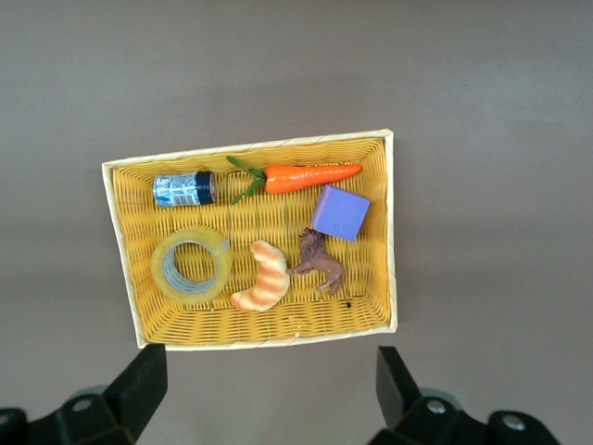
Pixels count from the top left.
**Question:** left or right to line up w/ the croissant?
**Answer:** left

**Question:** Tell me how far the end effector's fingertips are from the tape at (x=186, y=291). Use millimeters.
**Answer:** 400

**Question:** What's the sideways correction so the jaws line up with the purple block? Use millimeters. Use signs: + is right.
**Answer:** +71

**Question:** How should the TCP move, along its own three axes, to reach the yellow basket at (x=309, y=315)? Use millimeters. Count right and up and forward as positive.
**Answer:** (+32, -127, +379)

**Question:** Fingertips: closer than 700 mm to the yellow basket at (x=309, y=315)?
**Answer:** Yes.

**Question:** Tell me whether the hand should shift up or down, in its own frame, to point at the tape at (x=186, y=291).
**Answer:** down

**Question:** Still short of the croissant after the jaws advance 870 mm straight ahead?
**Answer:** No.

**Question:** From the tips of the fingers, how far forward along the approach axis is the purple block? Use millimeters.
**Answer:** 334

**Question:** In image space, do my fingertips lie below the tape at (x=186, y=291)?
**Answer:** Yes.

